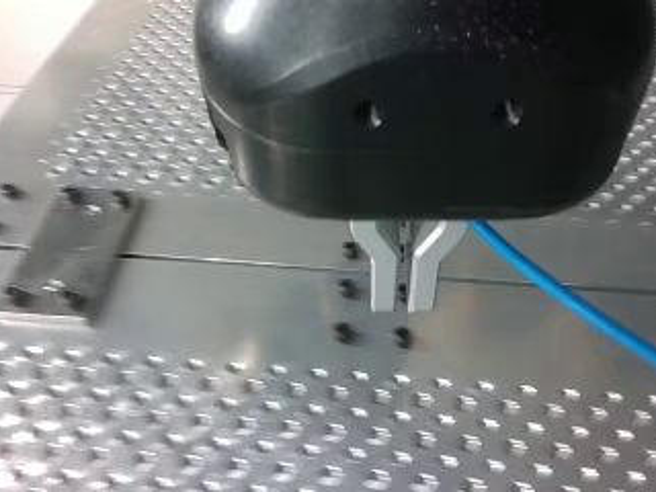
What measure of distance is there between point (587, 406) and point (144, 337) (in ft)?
0.715

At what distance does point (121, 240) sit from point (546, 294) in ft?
0.789

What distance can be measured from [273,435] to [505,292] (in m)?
0.147

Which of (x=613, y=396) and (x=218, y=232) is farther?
(x=218, y=232)

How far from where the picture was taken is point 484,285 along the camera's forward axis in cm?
33.8

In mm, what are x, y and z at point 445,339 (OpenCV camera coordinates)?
(60, 47, 313)

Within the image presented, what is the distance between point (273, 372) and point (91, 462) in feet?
0.286

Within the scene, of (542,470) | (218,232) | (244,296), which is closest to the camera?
(542,470)

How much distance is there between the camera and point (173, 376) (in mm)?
301

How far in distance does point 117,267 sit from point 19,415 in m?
0.094

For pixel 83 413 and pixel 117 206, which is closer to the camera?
pixel 83 413

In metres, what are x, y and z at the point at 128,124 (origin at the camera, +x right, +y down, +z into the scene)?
(-0.140, -0.086, 0.450)

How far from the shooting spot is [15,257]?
358 millimetres

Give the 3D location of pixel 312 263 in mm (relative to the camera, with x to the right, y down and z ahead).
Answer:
(-9, 10, 353)

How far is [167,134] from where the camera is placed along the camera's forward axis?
1.450 feet

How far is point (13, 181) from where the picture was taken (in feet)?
1.332

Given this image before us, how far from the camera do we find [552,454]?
268 mm

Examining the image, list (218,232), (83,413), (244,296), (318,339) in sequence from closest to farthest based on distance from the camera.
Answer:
(83,413) → (318,339) → (244,296) → (218,232)

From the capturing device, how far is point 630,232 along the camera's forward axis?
1.205 feet

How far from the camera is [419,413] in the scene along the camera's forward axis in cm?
28.4

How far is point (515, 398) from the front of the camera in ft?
0.945

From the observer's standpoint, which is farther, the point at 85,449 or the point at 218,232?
the point at 218,232

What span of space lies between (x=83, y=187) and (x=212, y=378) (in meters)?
0.166
